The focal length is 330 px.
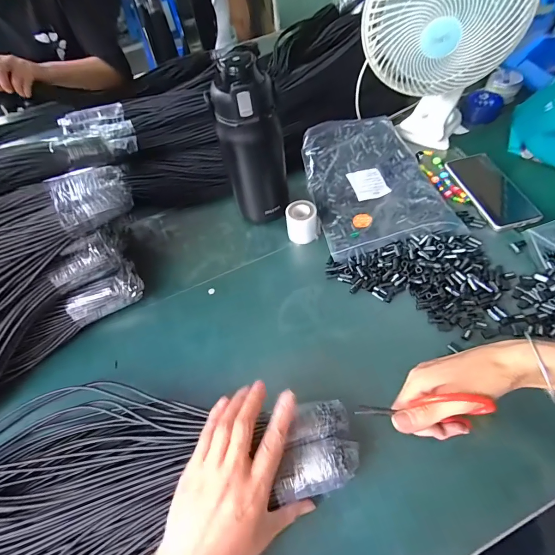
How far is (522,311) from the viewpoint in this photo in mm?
421

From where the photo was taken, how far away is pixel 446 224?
49.1cm

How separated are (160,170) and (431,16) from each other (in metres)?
0.461

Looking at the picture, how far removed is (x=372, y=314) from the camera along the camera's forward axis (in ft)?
1.435

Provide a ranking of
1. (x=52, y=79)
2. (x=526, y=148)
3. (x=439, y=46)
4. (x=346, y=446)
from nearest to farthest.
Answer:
(x=346, y=446) → (x=439, y=46) → (x=526, y=148) → (x=52, y=79)

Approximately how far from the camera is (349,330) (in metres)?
0.425

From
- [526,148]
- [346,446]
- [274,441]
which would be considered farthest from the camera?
[526,148]

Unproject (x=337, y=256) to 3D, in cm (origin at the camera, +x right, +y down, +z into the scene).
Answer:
(8.8, -3.0, 48.8)

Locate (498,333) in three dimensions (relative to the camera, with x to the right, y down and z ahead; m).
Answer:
(0.274, 0.070, 0.411)

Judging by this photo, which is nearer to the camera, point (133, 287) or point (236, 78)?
point (236, 78)

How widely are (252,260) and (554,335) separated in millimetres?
406

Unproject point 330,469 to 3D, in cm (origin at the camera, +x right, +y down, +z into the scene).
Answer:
(4.9, 18.0, 30.9)

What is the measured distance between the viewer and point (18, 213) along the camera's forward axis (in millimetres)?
408

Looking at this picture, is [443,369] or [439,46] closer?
[443,369]

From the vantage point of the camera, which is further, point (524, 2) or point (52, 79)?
point (52, 79)

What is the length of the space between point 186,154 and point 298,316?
36.7 centimetres

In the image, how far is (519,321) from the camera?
41.4 cm

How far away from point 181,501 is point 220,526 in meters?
0.042

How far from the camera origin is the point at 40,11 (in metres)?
0.808

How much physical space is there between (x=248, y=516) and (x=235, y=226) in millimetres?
416

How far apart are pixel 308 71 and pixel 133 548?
29.11 inches

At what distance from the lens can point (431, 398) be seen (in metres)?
0.287

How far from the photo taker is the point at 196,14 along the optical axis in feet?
3.145
